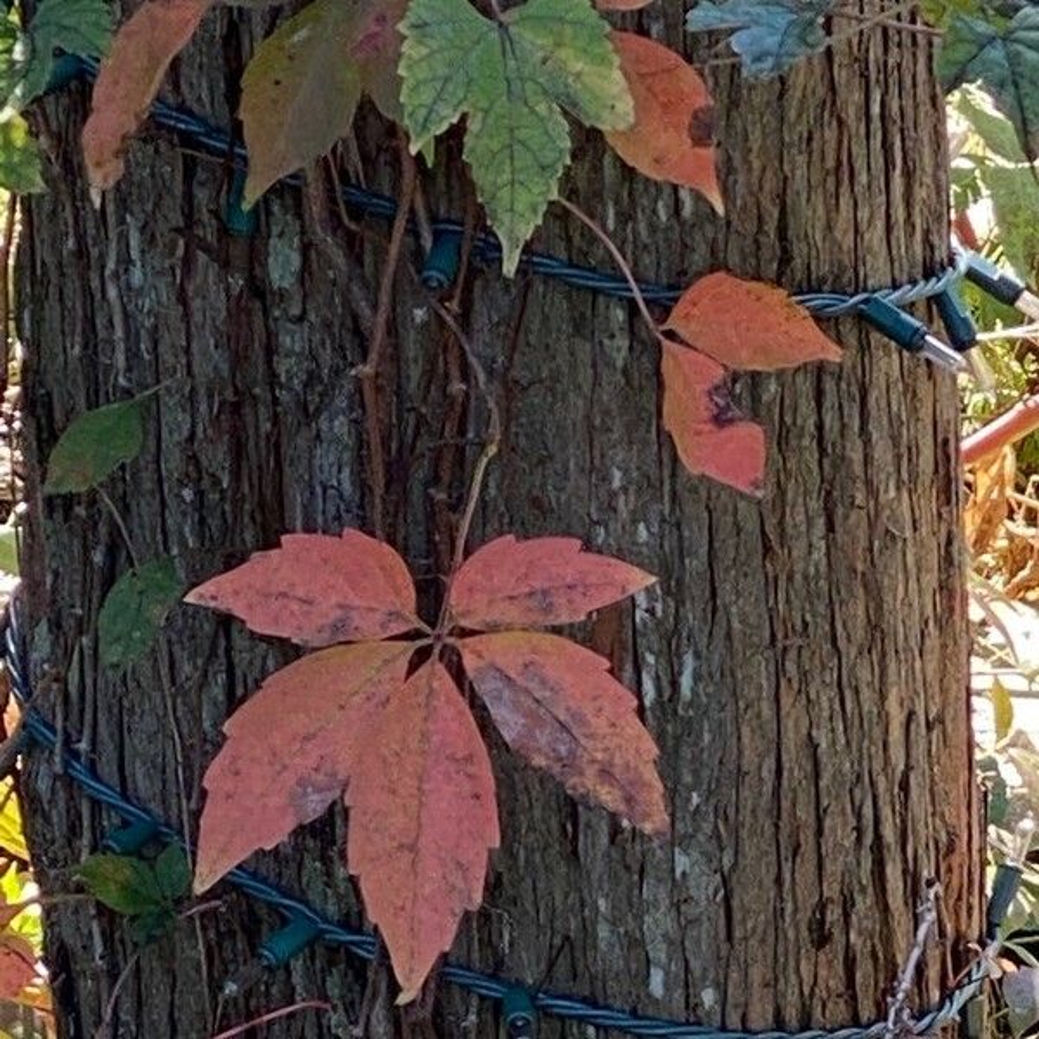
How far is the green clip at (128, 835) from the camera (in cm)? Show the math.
Opposite edges: (106, 838), (159, 838)
Actual size ≈ 1.9 cm
Apparent size = 159 − 106 = 53 px
Focal length ≈ 3190 px
Distance = focal length × actual size ÷ apparent size = 3190 × 1.9 ÷ 53 = 114.4 cm
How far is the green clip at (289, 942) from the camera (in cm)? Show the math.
Opposite edges: (263, 963), (312, 922)
Actual size ≈ 2.2 cm
Apparent size = √((312 − 263)² + (963 − 922)²) = 64 px
Distance = focal length × actual size ÷ apparent size = 3190 × 2.2 ÷ 64 = 109.7 cm
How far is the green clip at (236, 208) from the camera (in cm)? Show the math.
Opposite edges: (241, 165), (241, 236)
Actual size ≈ 2.4 cm
Apparent size = 236 − 165 = 71 px
Distance = focal length × actual size ÷ apparent size = 3190 × 2.4 ÷ 71 = 107.8 cm
